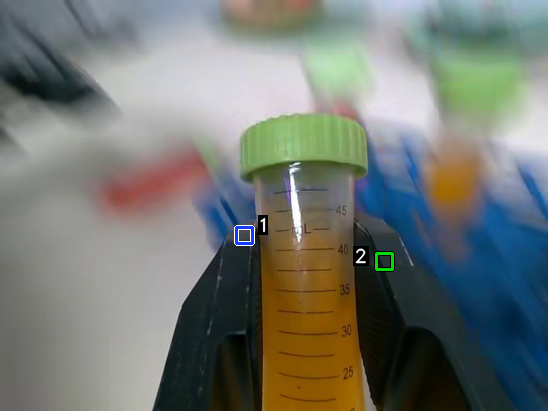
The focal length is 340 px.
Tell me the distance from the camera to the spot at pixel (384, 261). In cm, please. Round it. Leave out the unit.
7

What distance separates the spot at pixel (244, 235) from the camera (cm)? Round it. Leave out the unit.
9

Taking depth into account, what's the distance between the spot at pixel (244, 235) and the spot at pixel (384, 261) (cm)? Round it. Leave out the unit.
3

